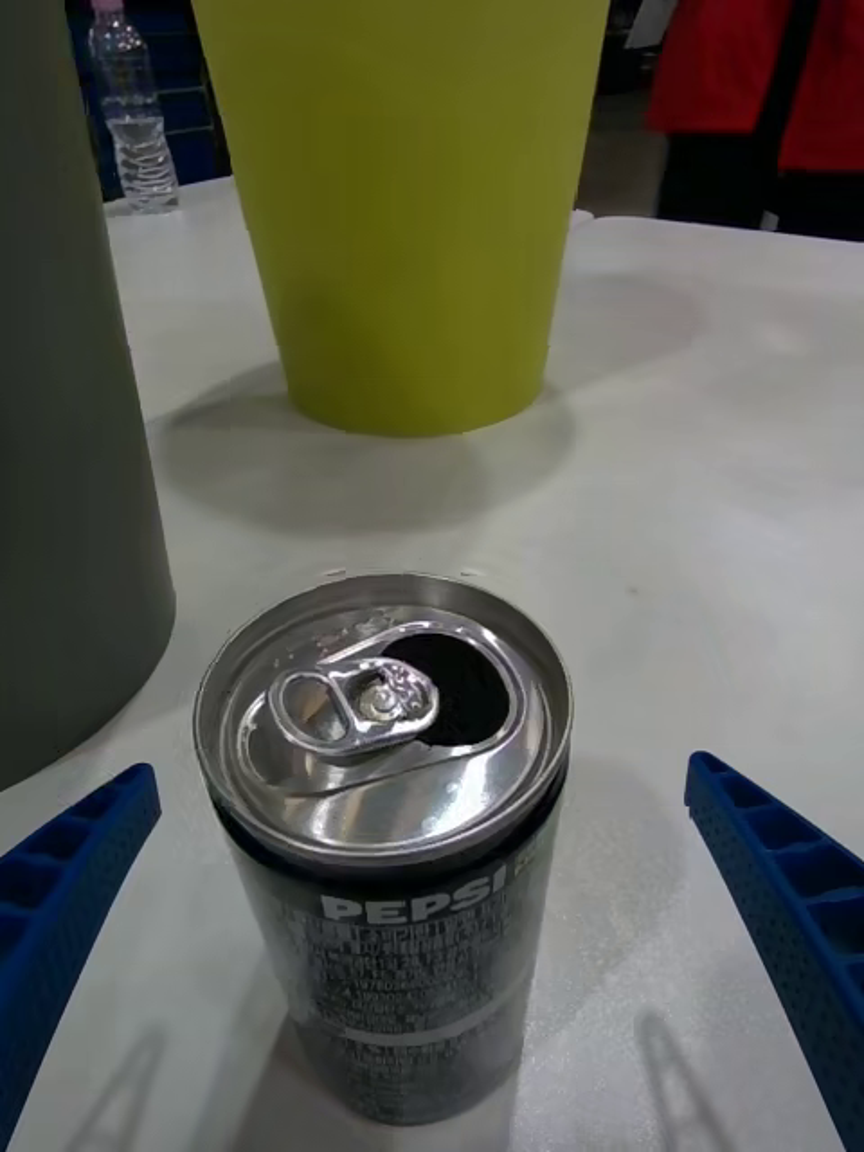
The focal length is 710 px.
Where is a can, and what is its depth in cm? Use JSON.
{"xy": [391, 805], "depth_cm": 8.8}
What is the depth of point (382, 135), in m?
0.28
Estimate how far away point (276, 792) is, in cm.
9.0
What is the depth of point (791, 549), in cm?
29.4
